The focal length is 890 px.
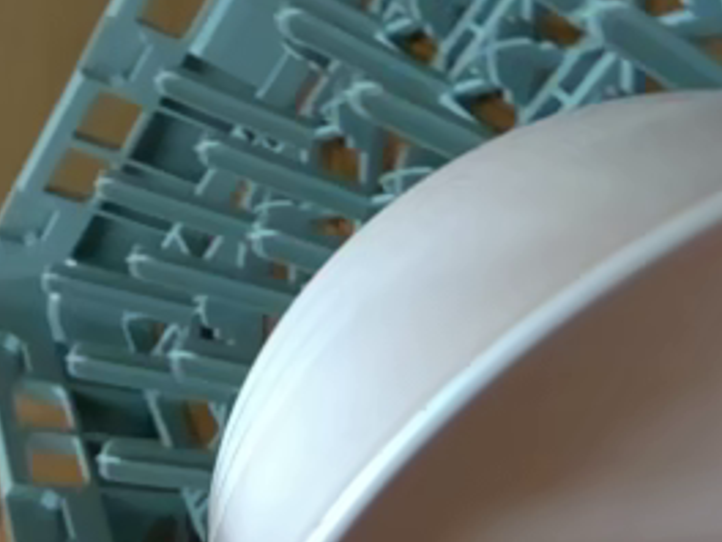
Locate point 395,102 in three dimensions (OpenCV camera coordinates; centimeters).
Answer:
(1.1, -6.3, 33.8)

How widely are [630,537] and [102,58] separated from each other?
32.3cm

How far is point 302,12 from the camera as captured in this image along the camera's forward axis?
0.375 metres

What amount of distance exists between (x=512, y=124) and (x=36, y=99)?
25.5 centimetres

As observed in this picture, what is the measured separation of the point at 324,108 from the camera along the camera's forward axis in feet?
1.205

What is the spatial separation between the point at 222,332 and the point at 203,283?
24 mm

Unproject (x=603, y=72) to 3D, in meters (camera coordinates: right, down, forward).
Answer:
(0.072, -0.061, 0.285)

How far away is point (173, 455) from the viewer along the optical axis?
0.389 meters

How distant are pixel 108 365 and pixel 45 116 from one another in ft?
0.467

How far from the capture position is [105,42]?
0.378m

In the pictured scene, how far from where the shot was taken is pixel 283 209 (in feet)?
1.236

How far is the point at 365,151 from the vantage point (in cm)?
35.9

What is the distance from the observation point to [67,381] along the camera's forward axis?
0.404 m

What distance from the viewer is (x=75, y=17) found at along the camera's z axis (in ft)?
1.428

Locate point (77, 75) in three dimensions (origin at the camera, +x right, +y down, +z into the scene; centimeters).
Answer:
(-12.7, -8.8, 38.2)

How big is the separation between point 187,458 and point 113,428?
0.038 metres

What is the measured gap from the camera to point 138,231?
431mm

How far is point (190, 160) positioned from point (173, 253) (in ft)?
0.152
